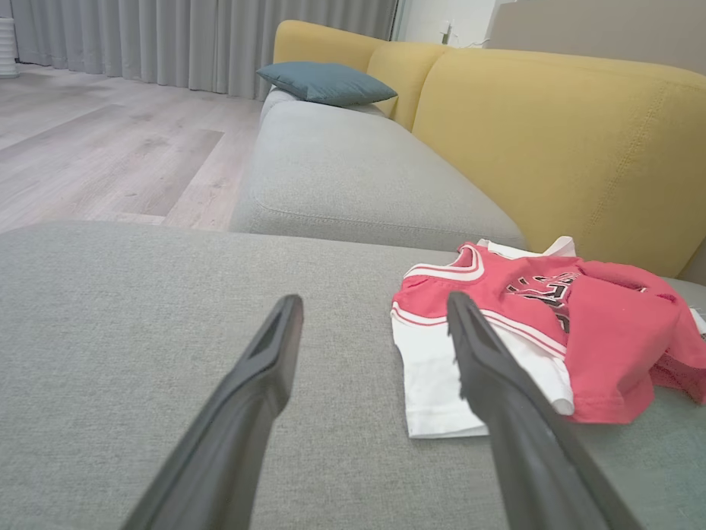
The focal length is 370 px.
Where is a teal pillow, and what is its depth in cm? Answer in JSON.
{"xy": [333, 84], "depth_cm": 156.2}
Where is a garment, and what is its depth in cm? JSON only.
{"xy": [590, 319], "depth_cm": 28.0}
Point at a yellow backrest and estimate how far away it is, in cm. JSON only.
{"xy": [600, 143], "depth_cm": 64.1}
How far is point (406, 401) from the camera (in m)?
0.243
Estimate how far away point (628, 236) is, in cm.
67.3
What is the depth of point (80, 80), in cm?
268.0
